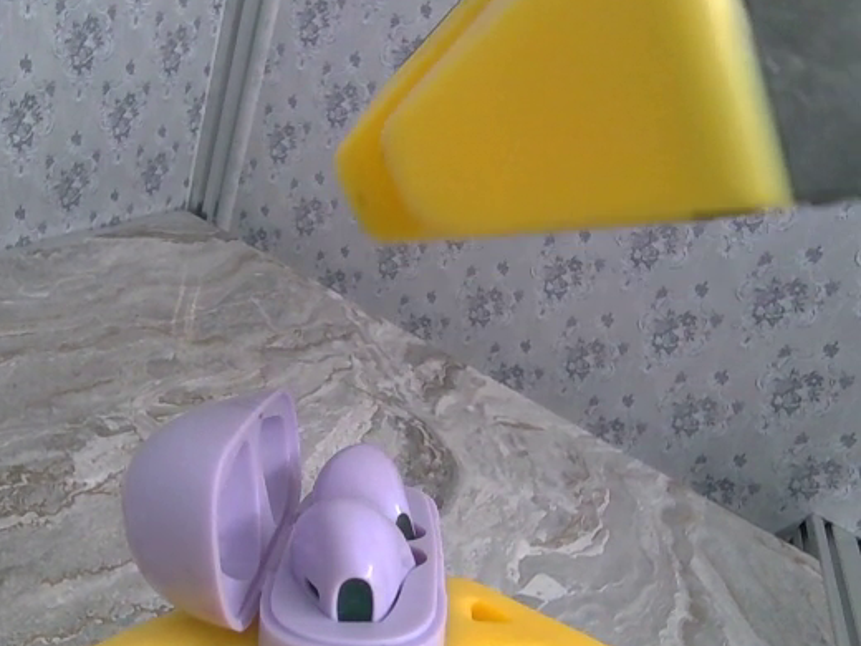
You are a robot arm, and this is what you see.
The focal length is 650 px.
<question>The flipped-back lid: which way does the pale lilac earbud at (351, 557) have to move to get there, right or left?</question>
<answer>left</answer>
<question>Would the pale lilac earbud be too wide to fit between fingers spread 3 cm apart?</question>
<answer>no</answer>
